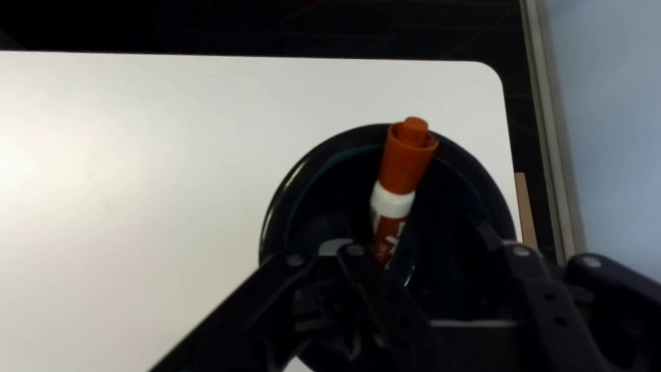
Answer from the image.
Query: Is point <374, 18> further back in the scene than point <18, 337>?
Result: Yep.
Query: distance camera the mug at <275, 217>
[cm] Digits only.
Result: 14.7
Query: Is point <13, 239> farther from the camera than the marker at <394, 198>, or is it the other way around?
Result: point <13, 239>
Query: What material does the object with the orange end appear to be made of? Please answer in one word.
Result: Plastic
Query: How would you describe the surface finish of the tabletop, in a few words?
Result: Plain and smooth, with a bright glare
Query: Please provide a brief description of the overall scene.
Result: A dark, round container stands on a white tabletop with a rounded corner, and a marker with an orange end stands inside it. Black gripper parts extend into the lower portion of the view. The area beyond the table's far edge is dark, and a pale bluish surface is visible on the right.
